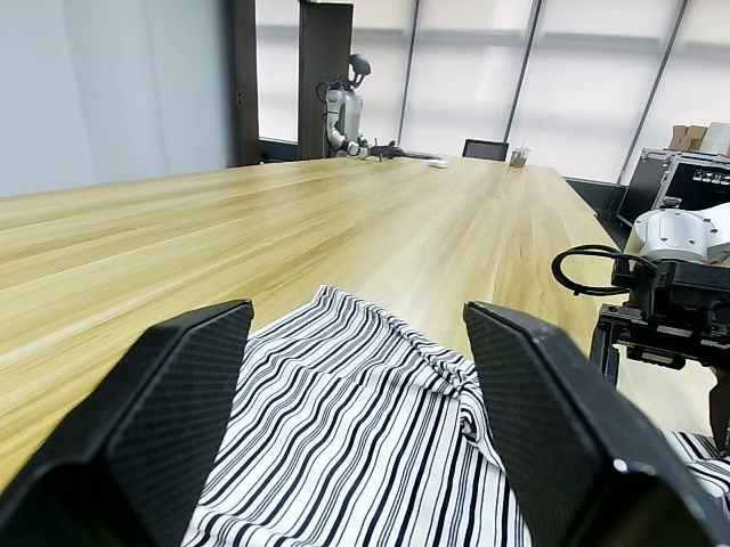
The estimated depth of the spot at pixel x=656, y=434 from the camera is 5.0 centimetres.
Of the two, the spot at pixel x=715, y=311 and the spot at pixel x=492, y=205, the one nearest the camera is the spot at pixel x=715, y=311.
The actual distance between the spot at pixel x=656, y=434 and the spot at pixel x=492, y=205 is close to 120.1 centimetres.
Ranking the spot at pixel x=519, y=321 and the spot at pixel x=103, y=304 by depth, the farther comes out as the spot at pixel x=103, y=304.
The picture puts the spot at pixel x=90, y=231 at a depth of 55.2 centimetres.
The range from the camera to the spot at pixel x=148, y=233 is 57.5 centimetres.
